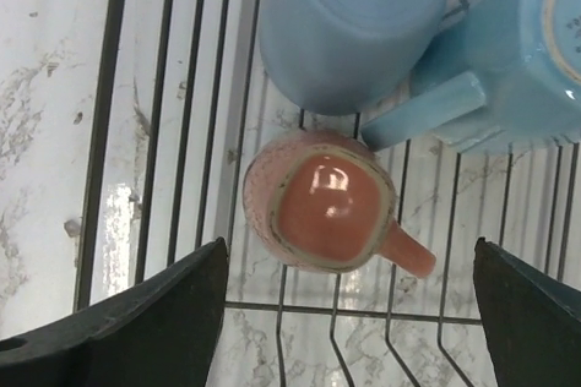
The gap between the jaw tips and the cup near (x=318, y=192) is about 0.029 m.
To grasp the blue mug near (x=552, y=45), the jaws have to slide right.
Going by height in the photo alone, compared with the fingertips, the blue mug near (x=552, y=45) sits higher.
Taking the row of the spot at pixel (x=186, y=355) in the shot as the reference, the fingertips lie above it.
